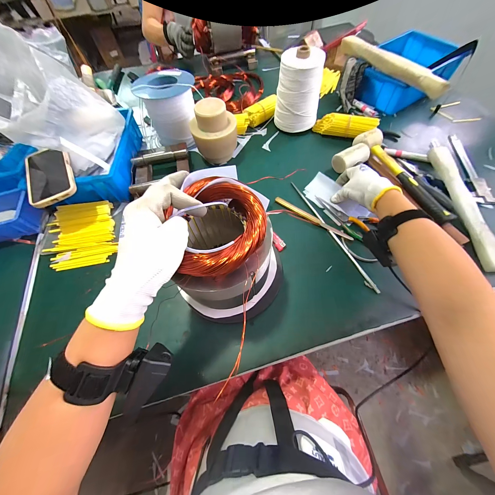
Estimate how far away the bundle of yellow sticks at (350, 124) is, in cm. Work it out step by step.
Edge pixels: (316, 120), (377, 127)
Physical span ≈ 16.2 cm
Span in the image = √((377 - 316)² + (127 - 120)²) = 61 px
Focal length ≈ 210 px
Depth = focal length × physical span / span in the image = 210 × 16.2 / 61 = 55.8 cm
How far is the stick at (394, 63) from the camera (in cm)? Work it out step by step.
Edge pixels: (343, 39), (445, 92)
Physical span ≈ 30.1 cm
Span in the image = √((445 - 343)² + (92 - 39)²) = 115 px
Depth = focal length × physical span / span in the image = 210 × 30.1 / 115 = 55.0 cm
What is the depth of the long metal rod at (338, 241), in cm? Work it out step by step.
Edge pixels: (294, 184), (376, 293)
Physical span ≈ 28.9 cm
Span in the image = √((376 - 294)² + (293 - 184)²) = 136 px
Depth = focal length × physical span / span in the image = 210 × 28.9 / 136 = 44.6 cm
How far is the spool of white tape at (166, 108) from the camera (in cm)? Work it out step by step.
Edge pixels: (167, 69), (167, 147)
Physical span ≈ 20.5 cm
Span in the image = 147 - 69 = 78 px
Depth = focal length × physical span / span in the image = 210 × 20.5 / 78 = 55.2 cm
